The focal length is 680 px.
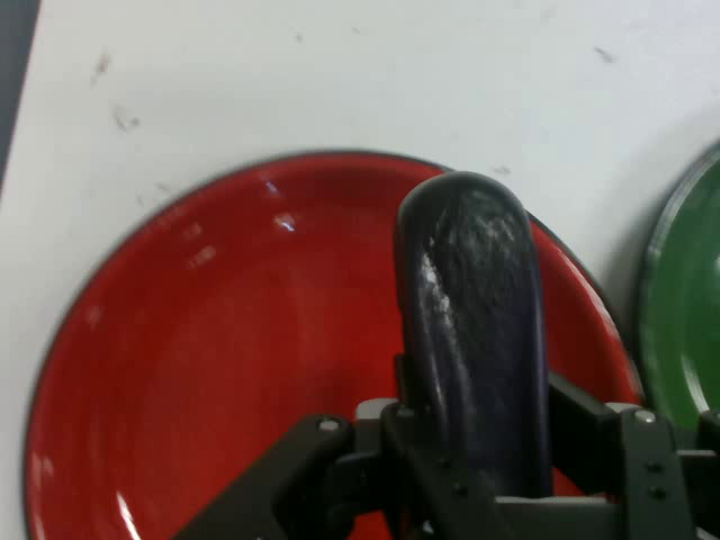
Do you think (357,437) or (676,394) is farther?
(676,394)

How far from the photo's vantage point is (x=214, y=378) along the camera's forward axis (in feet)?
0.998

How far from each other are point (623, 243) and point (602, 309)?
0.047 m

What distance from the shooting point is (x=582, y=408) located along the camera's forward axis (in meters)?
0.148

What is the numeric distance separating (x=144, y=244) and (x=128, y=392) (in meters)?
0.066

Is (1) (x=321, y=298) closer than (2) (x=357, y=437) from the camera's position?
No

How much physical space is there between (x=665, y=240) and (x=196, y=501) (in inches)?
9.04

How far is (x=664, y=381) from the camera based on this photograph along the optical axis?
0.934ft

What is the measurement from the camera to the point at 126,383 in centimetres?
29.9

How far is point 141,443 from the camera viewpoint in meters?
0.298

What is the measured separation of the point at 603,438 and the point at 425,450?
0.045 m

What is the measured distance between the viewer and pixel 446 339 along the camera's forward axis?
15.0 centimetres

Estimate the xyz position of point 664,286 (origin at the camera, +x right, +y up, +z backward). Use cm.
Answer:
(12.9, -0.7, -29.3)

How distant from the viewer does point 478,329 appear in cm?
15.1

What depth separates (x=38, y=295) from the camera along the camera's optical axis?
0.325 meters

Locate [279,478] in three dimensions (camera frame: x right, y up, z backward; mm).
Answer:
(-14, -36, -117)

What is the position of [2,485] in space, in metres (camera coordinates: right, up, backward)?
(-0.159, -0.096, -0.304)

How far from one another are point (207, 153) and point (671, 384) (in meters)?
0.235

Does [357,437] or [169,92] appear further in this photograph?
[169,92]

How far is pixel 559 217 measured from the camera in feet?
1.034

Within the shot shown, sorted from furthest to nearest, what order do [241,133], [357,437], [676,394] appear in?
1. [241,133]
2. [676,394]
3. [357,437]

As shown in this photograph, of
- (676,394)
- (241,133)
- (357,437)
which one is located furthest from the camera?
(241,133)

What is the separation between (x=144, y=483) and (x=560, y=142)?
0.243m
